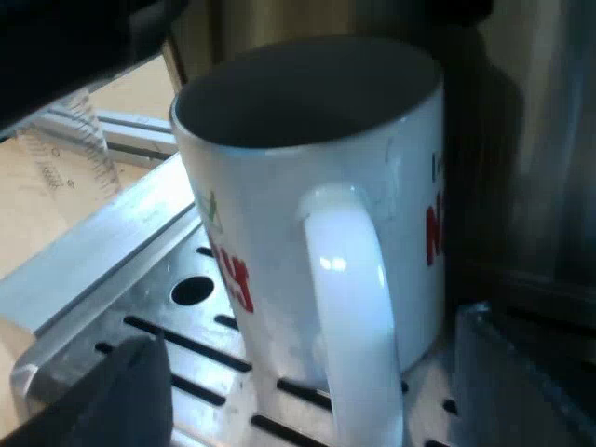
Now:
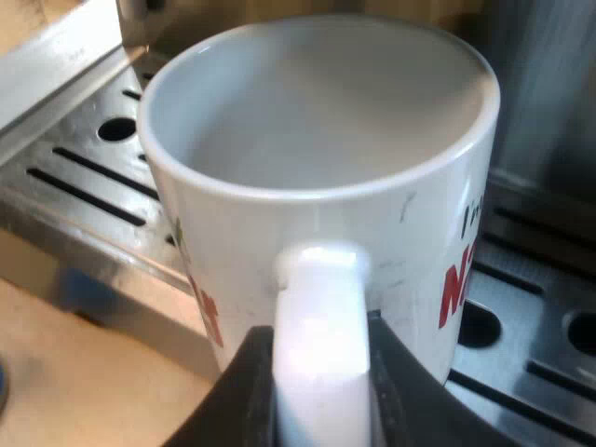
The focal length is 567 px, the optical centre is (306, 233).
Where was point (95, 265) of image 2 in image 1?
out of view
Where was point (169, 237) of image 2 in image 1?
[255, 416]
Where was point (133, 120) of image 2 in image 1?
[209, 278]
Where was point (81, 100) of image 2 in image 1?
[154, 262]
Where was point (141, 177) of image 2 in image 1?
[218, 342]
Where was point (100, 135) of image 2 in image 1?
[174, 299]
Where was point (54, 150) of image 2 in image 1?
[125, 320]
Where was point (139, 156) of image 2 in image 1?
[215, 319]
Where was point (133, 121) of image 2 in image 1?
[209, 279]
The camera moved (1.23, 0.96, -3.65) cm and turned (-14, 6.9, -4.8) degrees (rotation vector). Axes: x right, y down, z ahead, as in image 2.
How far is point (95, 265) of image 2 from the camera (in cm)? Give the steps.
In image 1: out of view, so can't triangulate
Estimated depth ≈ 22.8 cm
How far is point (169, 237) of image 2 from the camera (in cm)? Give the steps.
In image 1: (255, 416)
Lens distortion: small
Corrected for the turn = (255, 416) rotated by (14, -6.9, 4.8) degrees = (180, 266)
Disparity in y = 266 - 237 = 29 px
Pixels from centre = 266 - 233 = 33 px
Depth = (focal length × move down - pixels from centre × move ahead) / disparity = (567 × 0.96 - 33 × (-3.65)) / 29 = (544.32 - (-120.45)) / 29 = 664.77 / 29 = 22.9 cm
